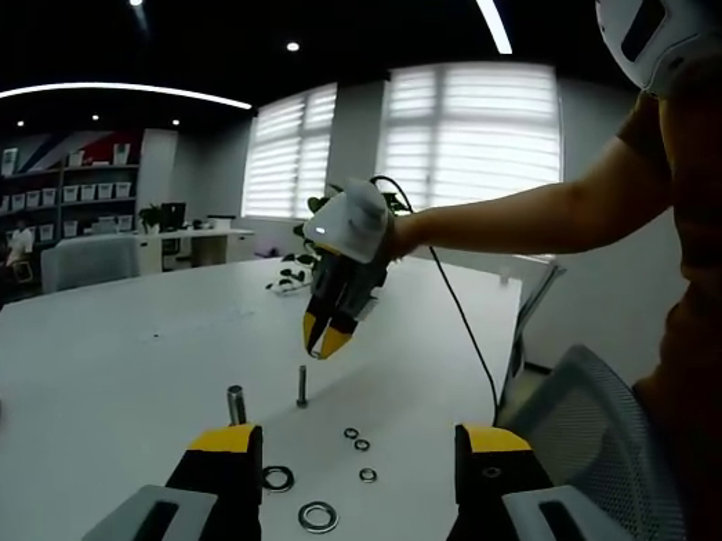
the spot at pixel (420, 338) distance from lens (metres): 0.66
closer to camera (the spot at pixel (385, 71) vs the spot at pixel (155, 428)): spot at pixel (155, 428)
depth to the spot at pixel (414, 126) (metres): 2.46
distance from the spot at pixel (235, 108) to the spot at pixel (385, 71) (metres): 2.66
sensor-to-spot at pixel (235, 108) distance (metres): 3.86
